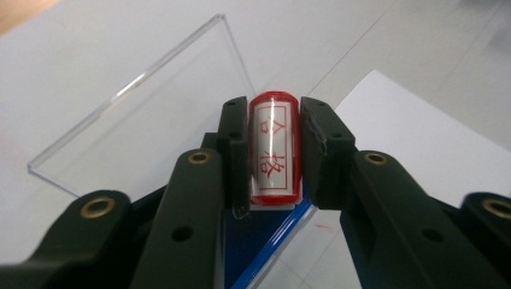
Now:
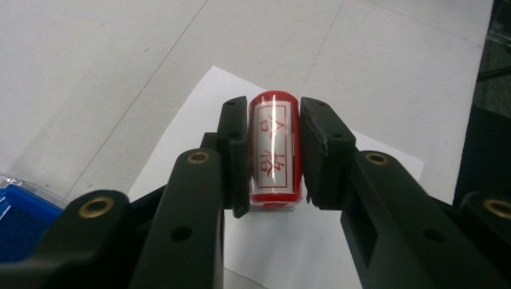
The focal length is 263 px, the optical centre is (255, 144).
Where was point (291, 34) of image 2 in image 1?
[430, 58]
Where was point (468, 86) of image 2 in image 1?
out of view
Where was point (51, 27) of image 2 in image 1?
[271, 26]
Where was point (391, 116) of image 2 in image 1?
[502, 127]
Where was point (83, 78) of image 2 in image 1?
[290, 61]
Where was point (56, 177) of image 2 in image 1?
hidden
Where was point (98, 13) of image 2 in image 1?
[300, 23]
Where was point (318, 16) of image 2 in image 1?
[452, 50]
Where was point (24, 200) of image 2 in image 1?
hidden
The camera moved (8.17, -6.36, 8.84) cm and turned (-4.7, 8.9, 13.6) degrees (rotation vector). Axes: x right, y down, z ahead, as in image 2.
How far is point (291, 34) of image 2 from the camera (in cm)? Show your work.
Same point in image 1: (430, 58)
Lens distortion: small
With the camera's turn undone = (430, 58) rotated by (4.7, -8.9, -13.6) degrees = (356, 9)
Shift in x = 356 - 291 = 65 px
Pixels from centre = 356 - 255 = 101 px
Depth = (focal length · move right - pixels from centre · move ahead) / shift = (263 · 8.17 - 101 · 8.84) / 65 = (2148.71 - 892.84) / 65 = 1255.87 / 65 = 19.3 cm
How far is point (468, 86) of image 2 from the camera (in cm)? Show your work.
Same point in image 1: out of view, so can't triangulate
Depth ≈ 18.0 cm
